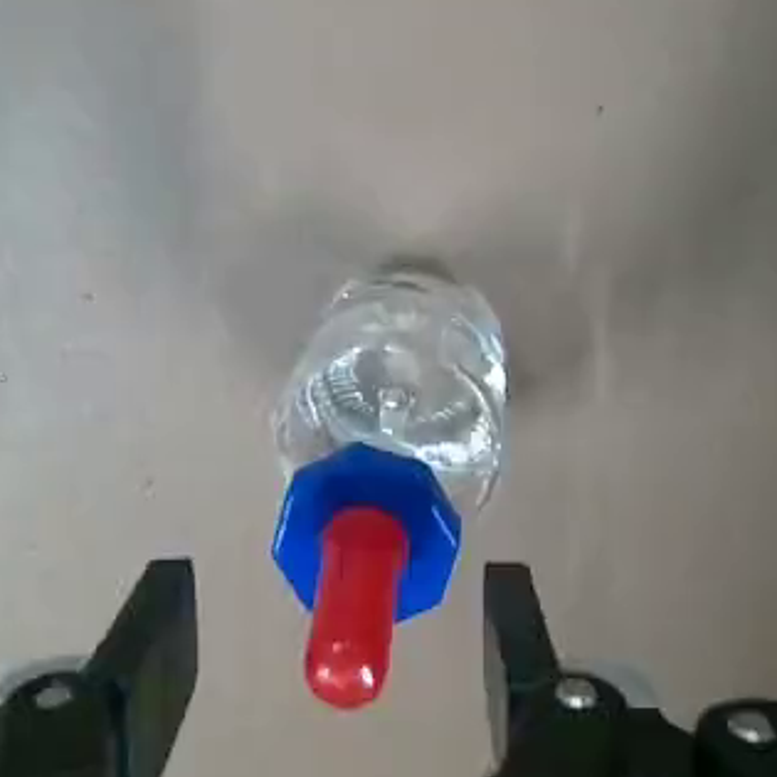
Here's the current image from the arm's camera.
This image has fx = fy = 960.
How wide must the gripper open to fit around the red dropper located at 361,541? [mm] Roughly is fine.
13 mm
